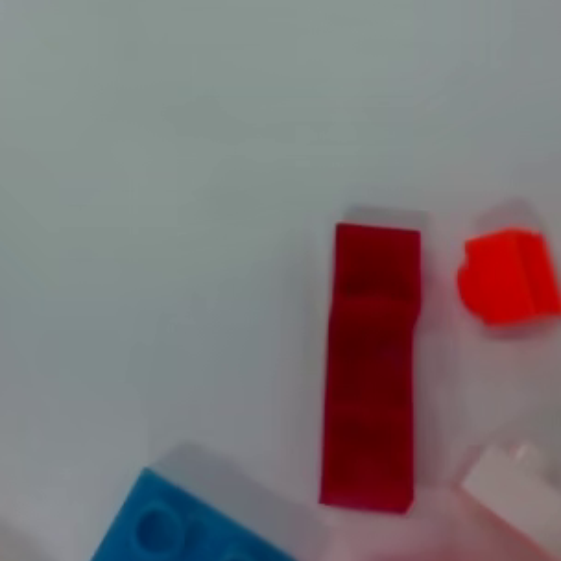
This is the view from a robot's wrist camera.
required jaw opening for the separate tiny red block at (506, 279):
1.7 centimetres
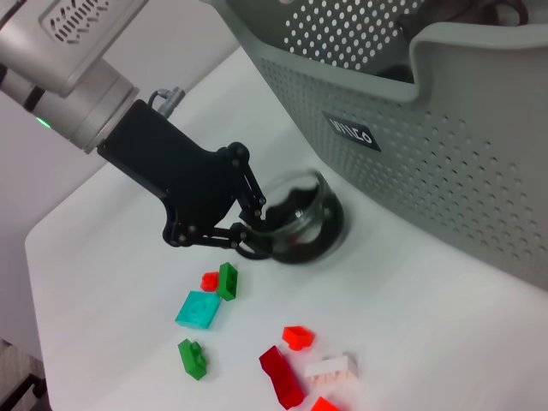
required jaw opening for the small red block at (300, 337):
2.2 centimetres
